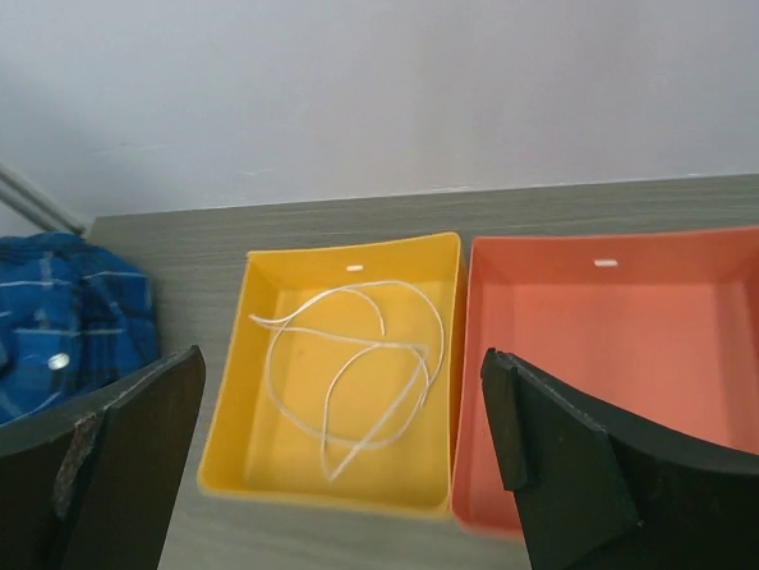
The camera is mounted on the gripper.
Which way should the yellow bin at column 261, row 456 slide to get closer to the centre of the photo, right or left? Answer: Right
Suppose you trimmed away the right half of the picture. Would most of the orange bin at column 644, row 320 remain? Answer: No
